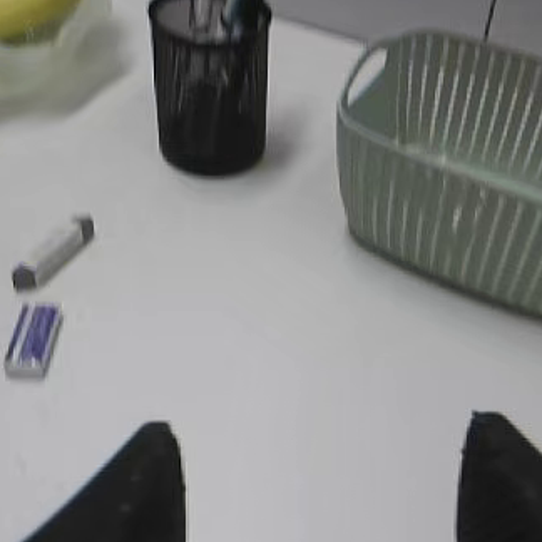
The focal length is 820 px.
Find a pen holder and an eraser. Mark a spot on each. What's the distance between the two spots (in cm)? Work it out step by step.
Pen holder: pixel (209, 72), depth: about 53.3 cm
Eraser: pixel (27, 357), depth: about 44.7 cm
Offset in the image plane: about 19.9 cm
Depth offset = 53.3 - 44.7 = 8.6 cm
Distance = sqrt(offset in the image plane^2 + depth offset^2) = sqrt(19.9^2 + 8.6^2) = 21.7 cm
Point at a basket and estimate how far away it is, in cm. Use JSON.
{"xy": [477, 141], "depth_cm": 60.3}
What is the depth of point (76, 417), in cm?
43.5
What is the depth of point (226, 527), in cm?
39.7
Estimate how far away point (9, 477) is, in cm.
40.8
